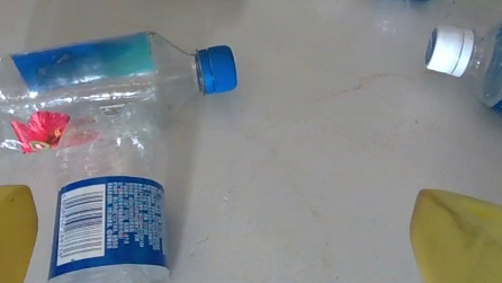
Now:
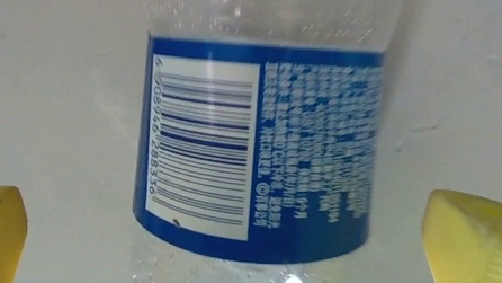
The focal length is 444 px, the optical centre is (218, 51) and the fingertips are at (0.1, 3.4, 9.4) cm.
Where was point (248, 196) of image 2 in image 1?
[103, 236]
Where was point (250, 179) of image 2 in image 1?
[104, 229]
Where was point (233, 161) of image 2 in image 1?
[96, 223]
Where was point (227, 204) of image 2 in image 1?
[94, 242]
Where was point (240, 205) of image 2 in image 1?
[100, 241]
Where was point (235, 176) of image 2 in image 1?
[97, 228]
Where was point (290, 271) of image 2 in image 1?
[123, 268]
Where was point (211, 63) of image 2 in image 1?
[85, 187]
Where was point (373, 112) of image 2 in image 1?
[155, 204]
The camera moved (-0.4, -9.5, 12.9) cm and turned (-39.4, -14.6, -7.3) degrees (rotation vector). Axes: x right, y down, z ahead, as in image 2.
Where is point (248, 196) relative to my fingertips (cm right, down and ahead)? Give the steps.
Match in image 1: (103, 236)
Lens distortion: small
Corrected for the turn = (103, 236) rotated by (39.4, 14.6, 7.3) degrees = (223, -93)
Parallax in y = -93 - 196 = -289 px
Pixels from centre = -93 - 51 = -144 px
Depth = (focal length * move down - pixels from centre * move ahead) / parallax = (444 * (-9.5) - (-144) * 12.9) / (-289) = (-4218 - (-1857.6)) / (-289) = -2360.4 / (-289) = 8.2 cm
Right of the camera = (x - centre x) * depth / focal length = (248 - 218) * 8.2 / 444 = 0.6 cm
Down from the camera = (y - centre y) * depth / focal length = (196 - 51) * 8.2 / 444 = 2.7 cm
Offset = (right, down, depth) - fingertips = (0.6, 2.7, 8.2) - (0.1, 3.4, 9.4) = (0.5, -0.7, -1.2) cm
Is that point where the fingertips would close? maybe
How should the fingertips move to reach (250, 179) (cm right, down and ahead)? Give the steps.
Match in image 1: (104, 229)
Lens distortion: small
Corrected for the turn = (104, 229) rotated by (39.4, 14.6, 7.3) degrees = (224, -99)
Parallax in y = -99 - 179 = -278 px
Pixels from centre = -99 - 51 = -150 px
Depth = (focal length * move down - pixels from centre * move ahead) / parallax = (444 * (-9.5) - (-150) * 12.9) / (-278) = (-4218 - (-1935)) / (-278) = -2283 / (-278) = 8.2 cm
Right of the camera = (x - centre x) * depth / focal length = (250 - 218) * 8.2 / 444 = 0.6 cm
Down from the camera = (y - centre y) * depth / focal length = (179 - 51) * 8.2 / 444 = 2.4 cm
Offset = (right, down, depth) - fingertips = (0.6, 2.4, 8.2) - (0.1, 3.4, 9.4) = (0.5, -1.0, -1.2) cm
Is that point where the fingertips would close? maybe
